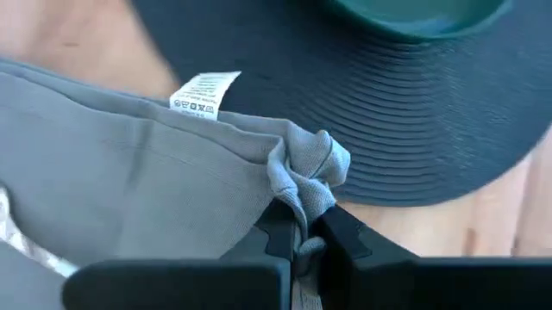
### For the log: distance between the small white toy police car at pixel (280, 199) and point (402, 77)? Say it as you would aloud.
Not visible

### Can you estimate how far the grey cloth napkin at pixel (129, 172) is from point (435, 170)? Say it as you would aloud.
Nineteen centimetres

